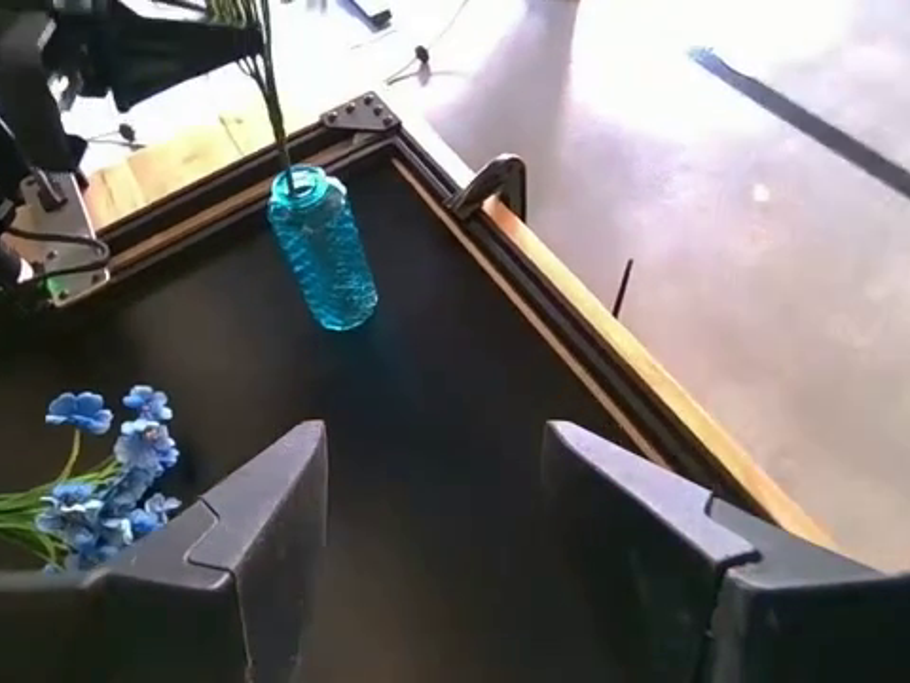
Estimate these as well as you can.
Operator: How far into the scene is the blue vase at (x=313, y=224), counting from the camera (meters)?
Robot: Roughly 0.405 meters
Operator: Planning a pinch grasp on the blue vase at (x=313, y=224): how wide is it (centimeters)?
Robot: Roughly 5.3 centimeters
